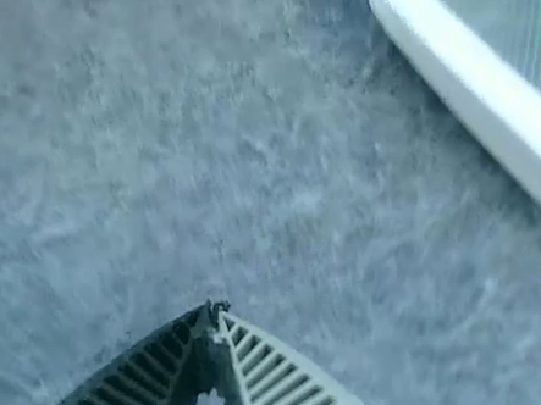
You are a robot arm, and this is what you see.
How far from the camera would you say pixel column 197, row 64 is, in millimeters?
187 mm
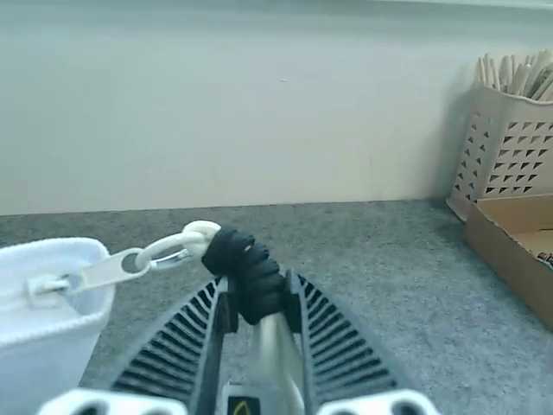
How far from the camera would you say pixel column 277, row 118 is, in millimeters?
489 mm
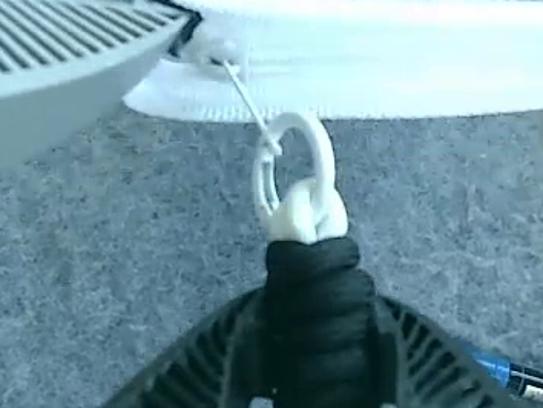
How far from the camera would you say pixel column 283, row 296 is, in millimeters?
119 mm
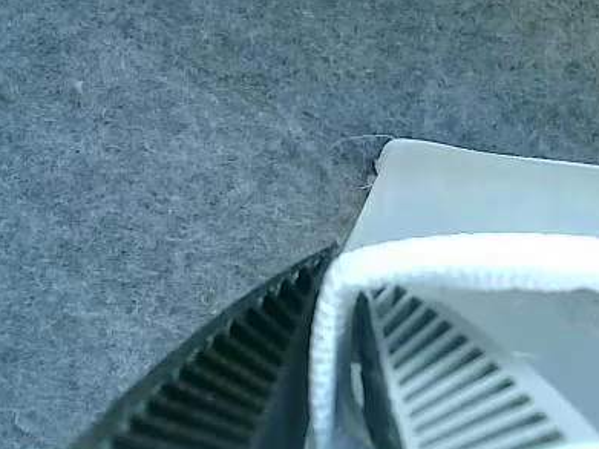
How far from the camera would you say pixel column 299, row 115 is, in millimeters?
298 mm
